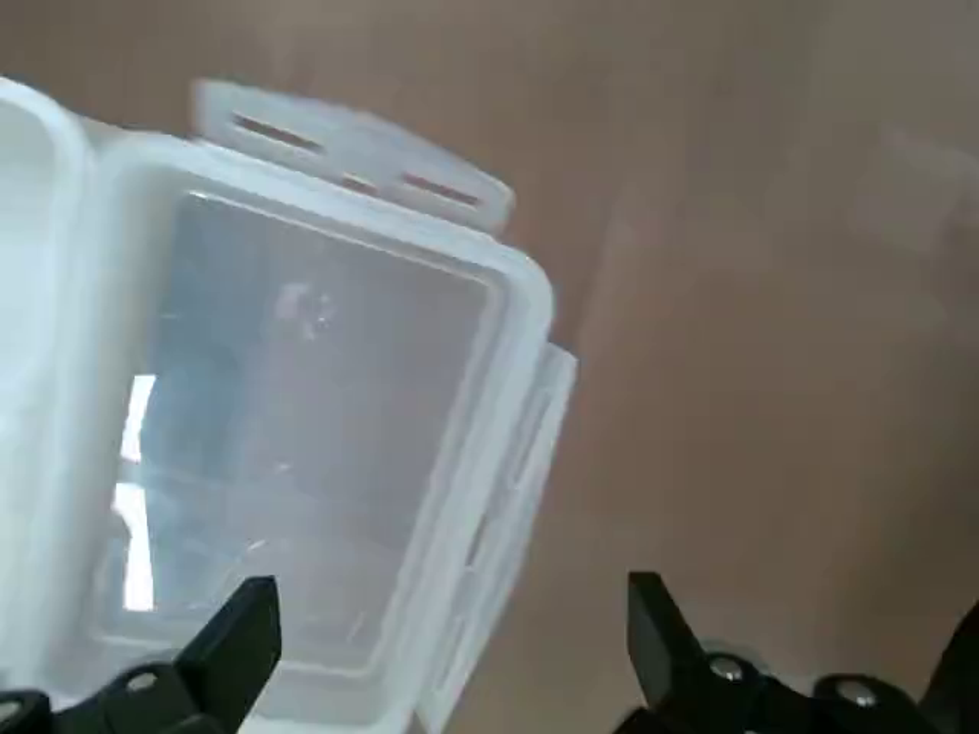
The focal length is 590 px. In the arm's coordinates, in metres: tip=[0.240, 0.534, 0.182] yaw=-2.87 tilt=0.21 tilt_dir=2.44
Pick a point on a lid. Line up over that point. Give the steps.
Lid: pixel (292, 444)
Spot straight below the gripper: (437, 380)
Gap right in the picture ≈ -0.078 m
Gap up in the picture ≈ -0.029 m
Picture right, in the arm's axes = (cos(yaw), sin(yaw)) = (cos(-2.87), sin(-2.87)) = (-0.963, -0.268)
Picture up, in the arm's axes = (-sin(yaw), cos(yaw)) = (0.268, -0.963)
Move = gap right × picture right + gap up × picture up = -0.078 × (-0.963, -0.268) + (-0.029) × (0.268, -0.963) = (0.067, 0.049) m
New position = tip + move = (0.240, 0.534) + (0.067, 0.049) = (0.307, 0.583) m
Length of the move = √(0.067² + 0.049²) = 0.083 m
Already lined up (within 0.02 m)? 0.083 ≥ 0.02, so no
